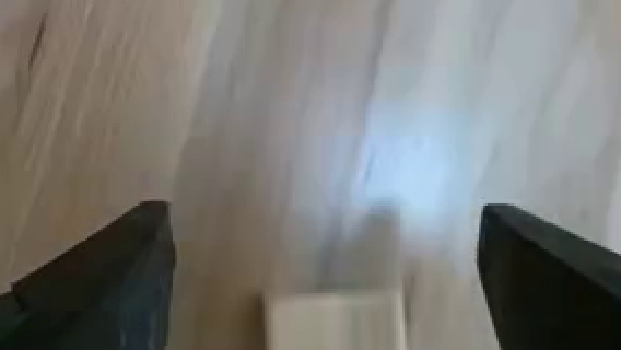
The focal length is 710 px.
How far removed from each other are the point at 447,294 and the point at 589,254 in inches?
2.31

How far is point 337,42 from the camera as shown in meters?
0.14

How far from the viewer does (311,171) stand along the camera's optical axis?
0.14 m

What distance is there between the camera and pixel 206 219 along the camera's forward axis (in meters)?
0.14

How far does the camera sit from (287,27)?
143 mm

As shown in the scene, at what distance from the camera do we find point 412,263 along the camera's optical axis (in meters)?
0.14

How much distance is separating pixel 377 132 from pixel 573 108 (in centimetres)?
4.2

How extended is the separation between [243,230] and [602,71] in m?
0.08

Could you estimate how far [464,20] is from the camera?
148 millimetres

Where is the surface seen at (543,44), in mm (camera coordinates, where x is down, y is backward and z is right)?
(-27, -150, 49)

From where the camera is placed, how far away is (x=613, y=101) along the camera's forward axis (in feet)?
0.50

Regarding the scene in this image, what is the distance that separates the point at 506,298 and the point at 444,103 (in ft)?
0.18

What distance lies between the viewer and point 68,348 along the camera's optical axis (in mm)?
66

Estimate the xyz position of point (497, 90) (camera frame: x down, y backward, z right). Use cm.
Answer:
(-1.8, -14.9, 3.8)

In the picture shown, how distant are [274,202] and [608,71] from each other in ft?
0.25

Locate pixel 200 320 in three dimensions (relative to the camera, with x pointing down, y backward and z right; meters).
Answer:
(0.028, -0.139, -0.021)

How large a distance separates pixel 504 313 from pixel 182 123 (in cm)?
7.1

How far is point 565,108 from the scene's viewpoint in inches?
5.93
